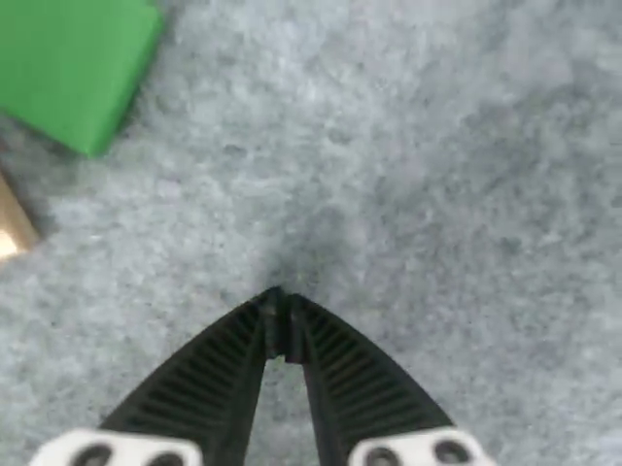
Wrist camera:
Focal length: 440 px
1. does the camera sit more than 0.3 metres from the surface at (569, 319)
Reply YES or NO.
NO.
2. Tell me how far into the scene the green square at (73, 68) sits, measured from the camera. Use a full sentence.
In camera coordinates, the green square at (73, 68) has a depth of 0.099 metres.
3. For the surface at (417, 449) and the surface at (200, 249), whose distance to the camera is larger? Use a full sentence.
Seen from the camera, of the surface at (417, 449) and the surface at (200, 249) the further one is the surface at (200, 249).
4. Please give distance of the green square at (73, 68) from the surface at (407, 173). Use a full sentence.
From the green square at (73, 68) to the surface at (407, 173) it is 0.083 metres.
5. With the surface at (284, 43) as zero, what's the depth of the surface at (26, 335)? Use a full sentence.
Along the optical axis, the surface at (26, 335) is offset behind the surface at (284, 43) by 0.023 metres.
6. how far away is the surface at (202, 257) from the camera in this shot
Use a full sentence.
From the viewpoint of this photo, the surface at (202, 257) is 0.123 metres away.
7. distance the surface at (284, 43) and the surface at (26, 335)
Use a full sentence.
From the surface at (284, 43) to the surface at (26, 335) it is 0.111 metres.
